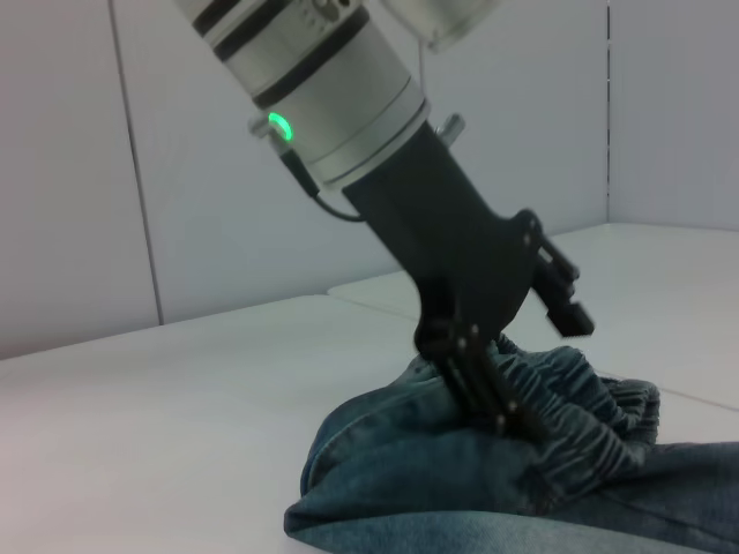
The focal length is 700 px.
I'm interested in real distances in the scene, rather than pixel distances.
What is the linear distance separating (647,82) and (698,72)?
80 mm

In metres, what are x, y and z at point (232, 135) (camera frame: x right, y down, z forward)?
(-0.162, -0.161, 0.786)

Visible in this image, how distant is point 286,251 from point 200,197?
0.129m

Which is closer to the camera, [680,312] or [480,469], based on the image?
[480,469]

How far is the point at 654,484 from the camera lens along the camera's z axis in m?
0.342

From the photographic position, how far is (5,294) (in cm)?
69.8

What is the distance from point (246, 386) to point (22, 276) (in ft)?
0.967

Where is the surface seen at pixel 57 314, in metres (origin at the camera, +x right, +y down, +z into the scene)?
(-0.331, 0.037, 0.729)

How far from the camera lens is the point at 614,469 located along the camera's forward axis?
34.6 centimetres

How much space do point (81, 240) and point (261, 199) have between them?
0.665 feet

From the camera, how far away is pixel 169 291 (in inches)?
31.08

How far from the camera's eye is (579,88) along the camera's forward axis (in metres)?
1.093

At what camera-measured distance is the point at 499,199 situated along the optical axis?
1041 mm

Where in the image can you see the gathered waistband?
[589, 404]

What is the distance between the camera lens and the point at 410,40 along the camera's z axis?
889mm

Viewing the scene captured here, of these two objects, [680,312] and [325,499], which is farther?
[680,312]

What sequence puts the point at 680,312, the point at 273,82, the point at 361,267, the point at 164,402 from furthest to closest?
the point at 361,267
the point at 680,312
the point at 164,402
the point at 273,82

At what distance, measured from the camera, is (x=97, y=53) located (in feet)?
2.263
